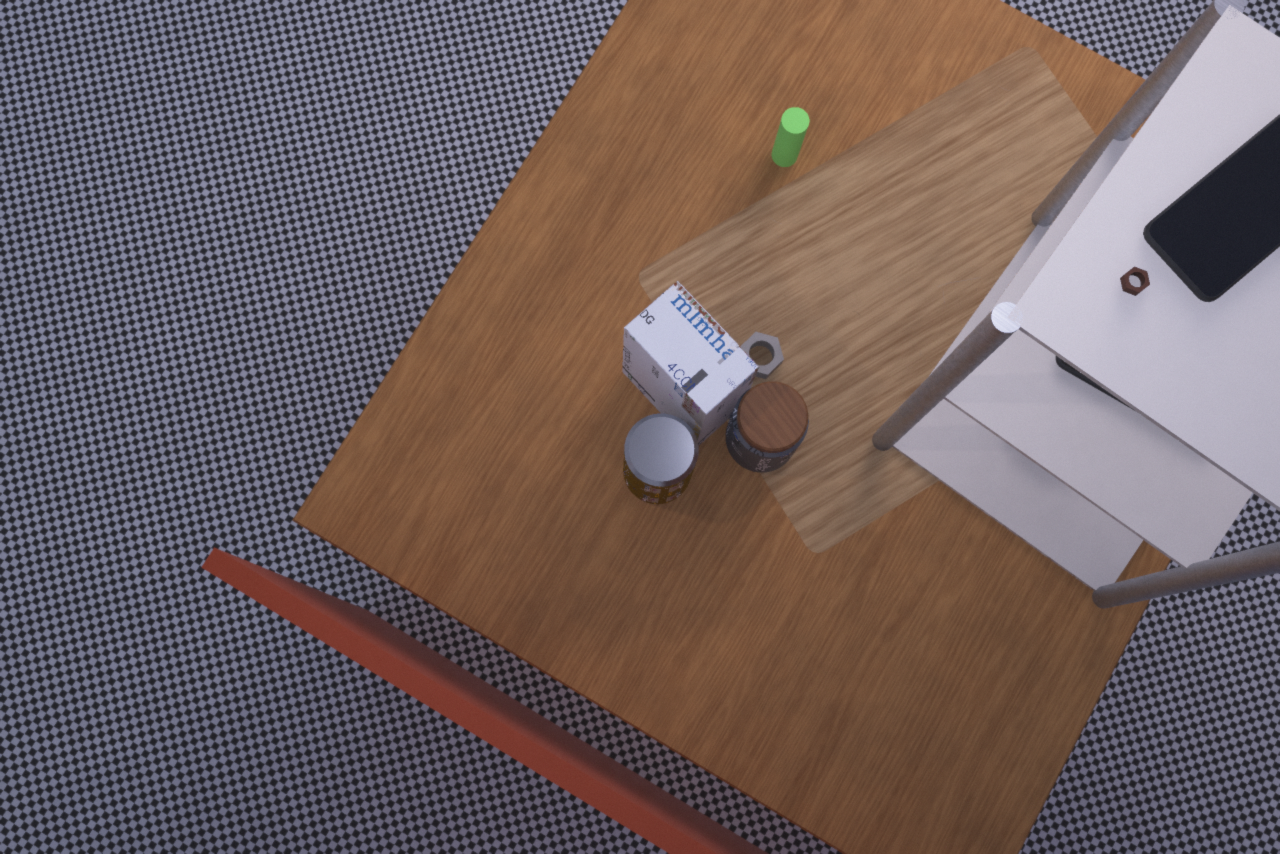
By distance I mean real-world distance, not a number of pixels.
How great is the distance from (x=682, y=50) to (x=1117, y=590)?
0.684 metres

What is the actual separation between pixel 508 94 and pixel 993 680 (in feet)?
4.054

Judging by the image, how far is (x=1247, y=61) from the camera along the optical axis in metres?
1.013

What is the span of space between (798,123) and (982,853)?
0.705 m

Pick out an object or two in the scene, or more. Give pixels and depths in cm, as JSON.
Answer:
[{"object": "box", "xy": [686, 362], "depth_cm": 125.5}, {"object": "cylinder", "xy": [790, 136], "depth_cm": 139.3}]

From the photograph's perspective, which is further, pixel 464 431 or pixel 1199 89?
pixel 464 431

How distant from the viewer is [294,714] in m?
2.025

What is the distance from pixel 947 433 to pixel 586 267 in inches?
15.36

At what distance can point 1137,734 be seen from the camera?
2043 millimetres

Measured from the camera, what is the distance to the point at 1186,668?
2.062 m

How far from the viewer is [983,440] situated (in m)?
1.414

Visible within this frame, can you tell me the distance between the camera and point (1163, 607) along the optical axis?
2077 millimetres

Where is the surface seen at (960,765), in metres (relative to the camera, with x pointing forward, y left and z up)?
(1.361, -0.300, -0.317)

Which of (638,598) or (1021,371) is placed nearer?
(1021,371)

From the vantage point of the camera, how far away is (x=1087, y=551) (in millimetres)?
1395

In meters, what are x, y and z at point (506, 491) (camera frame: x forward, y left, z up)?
(1.402, 0.129, -0.062)

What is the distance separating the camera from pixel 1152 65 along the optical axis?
2236 millimetres

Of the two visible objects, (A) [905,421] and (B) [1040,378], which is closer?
(B) [1040,378]
